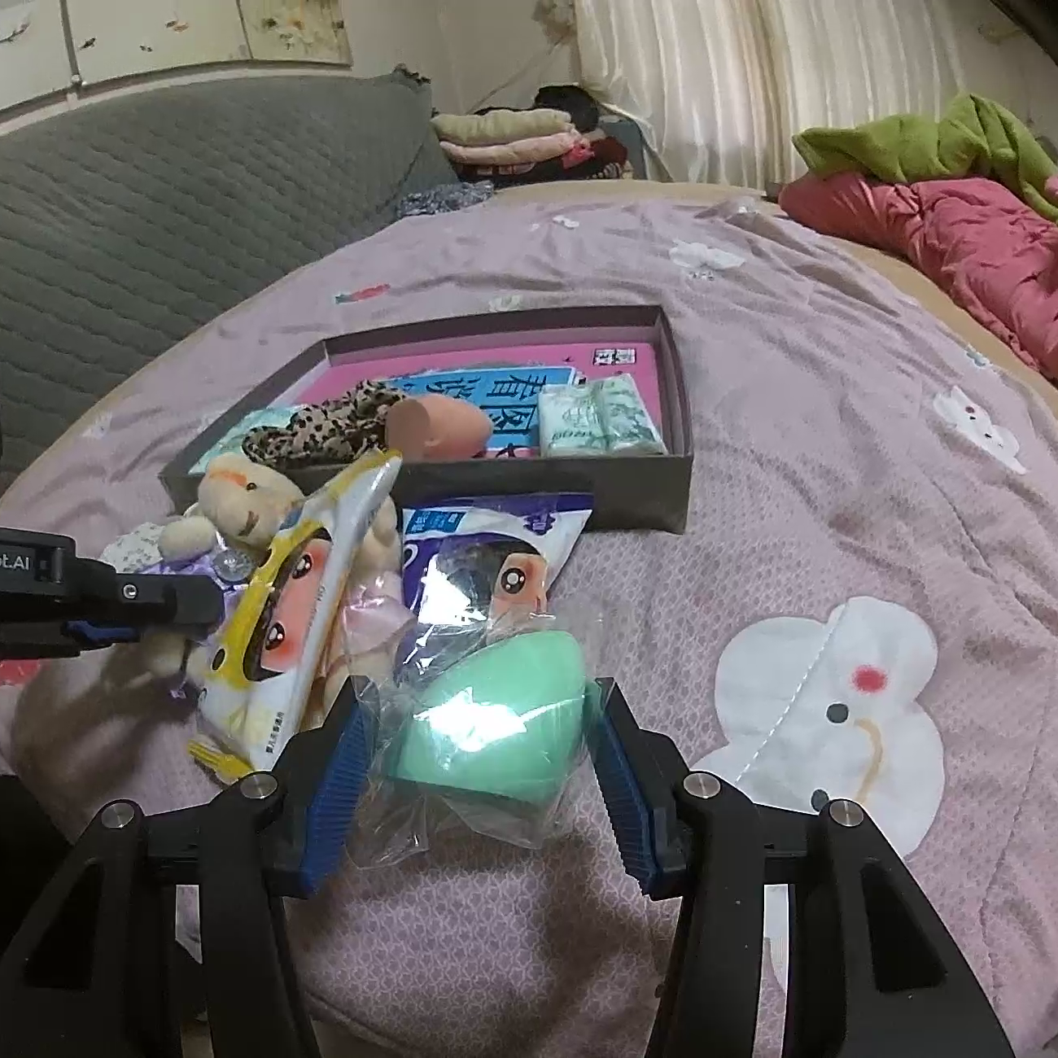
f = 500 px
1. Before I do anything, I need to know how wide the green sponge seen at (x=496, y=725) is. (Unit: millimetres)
About 36mm.
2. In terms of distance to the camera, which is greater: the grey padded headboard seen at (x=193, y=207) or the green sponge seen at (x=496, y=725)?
The grey padded headboard.
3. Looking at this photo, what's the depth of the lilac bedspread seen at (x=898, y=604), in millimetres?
About 148mm.
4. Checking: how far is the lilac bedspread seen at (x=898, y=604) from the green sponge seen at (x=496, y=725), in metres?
About 0.169m.
